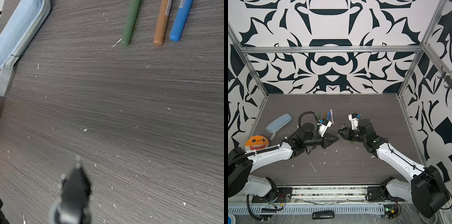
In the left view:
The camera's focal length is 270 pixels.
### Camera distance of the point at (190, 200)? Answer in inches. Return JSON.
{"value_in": 10.2}

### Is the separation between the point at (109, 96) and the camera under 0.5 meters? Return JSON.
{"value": true}

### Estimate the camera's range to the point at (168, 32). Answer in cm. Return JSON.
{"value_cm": 30.2}

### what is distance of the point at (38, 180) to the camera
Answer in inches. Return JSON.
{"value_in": 16.5}

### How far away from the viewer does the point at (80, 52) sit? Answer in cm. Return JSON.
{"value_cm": 40.5}

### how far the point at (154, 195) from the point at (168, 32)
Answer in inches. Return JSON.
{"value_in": 6.3}

